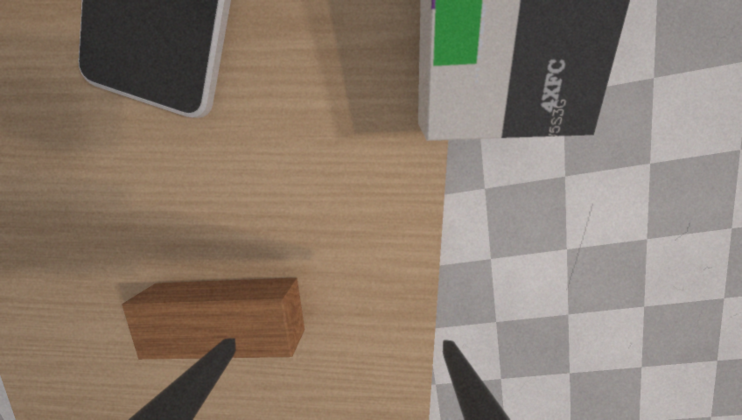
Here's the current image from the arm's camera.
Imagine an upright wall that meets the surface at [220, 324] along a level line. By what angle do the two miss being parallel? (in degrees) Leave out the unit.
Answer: 90
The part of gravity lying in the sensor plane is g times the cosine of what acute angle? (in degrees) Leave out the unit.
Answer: 76
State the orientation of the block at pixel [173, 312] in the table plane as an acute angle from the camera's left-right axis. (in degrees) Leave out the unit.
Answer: 4
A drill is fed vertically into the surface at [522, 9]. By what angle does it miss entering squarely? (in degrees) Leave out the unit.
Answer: 11
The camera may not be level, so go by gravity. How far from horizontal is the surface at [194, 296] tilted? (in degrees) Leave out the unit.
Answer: 90
